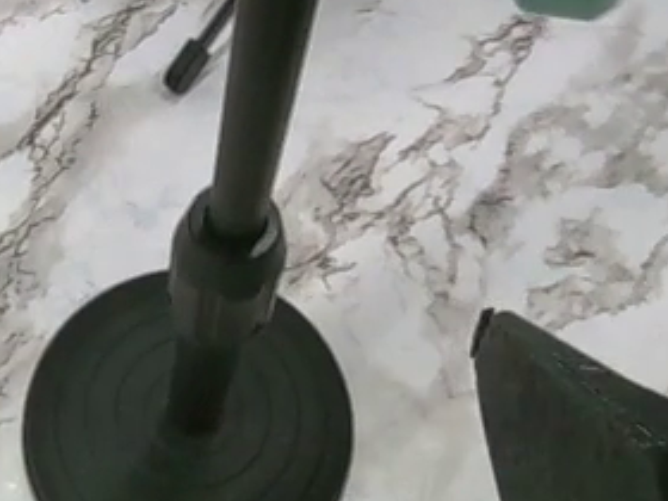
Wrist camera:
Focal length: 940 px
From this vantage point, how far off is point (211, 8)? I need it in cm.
Its depth is about 39.8 cm.
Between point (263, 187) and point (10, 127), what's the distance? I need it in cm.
Estimated: 22.2 cm.
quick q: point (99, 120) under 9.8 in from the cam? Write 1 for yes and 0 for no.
0
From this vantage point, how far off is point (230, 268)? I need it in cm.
Looks like 18.6 cm.
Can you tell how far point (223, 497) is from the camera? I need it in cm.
I'd estimate 29.4 cm.
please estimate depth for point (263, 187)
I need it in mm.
Roughly 166 mm.
